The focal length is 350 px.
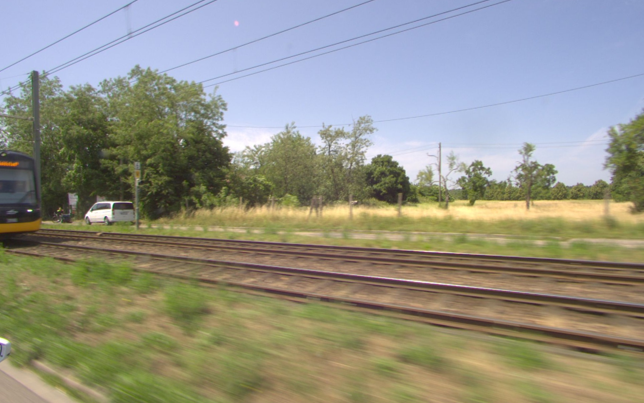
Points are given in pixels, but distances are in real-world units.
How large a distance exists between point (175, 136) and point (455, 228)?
2182 centimetres

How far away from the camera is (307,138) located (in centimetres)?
5611

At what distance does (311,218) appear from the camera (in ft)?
72.7

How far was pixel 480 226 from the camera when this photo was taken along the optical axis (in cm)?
1656

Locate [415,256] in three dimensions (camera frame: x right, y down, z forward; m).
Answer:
(2.48, 1.40, 9.30)

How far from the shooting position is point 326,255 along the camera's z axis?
909 cm

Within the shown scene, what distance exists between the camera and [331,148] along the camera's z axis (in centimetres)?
5569

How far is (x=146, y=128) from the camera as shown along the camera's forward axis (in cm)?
2725

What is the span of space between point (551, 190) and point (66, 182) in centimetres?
5847

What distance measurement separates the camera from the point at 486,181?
2024 inches

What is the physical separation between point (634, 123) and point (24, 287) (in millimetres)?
38957

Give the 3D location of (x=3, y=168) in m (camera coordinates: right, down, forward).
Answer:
(-12.50, -1.25, 13.74)

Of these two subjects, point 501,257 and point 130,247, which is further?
point 130,247

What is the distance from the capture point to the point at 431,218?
18.5 metres

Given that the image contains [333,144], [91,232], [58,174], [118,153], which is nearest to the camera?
[91,232]

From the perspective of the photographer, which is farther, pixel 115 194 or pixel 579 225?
pixel 115 194

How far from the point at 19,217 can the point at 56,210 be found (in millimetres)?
34147

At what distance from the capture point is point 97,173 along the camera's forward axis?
110 ft

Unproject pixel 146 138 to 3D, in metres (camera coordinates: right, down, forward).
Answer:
(-14.56, -5.03, 29.13)

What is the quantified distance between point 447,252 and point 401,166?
64.5m

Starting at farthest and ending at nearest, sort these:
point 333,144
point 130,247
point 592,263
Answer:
point 333,144
point 130,247
point 592,263

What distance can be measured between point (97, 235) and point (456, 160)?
33.3 metres

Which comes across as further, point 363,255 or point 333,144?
point 333,144
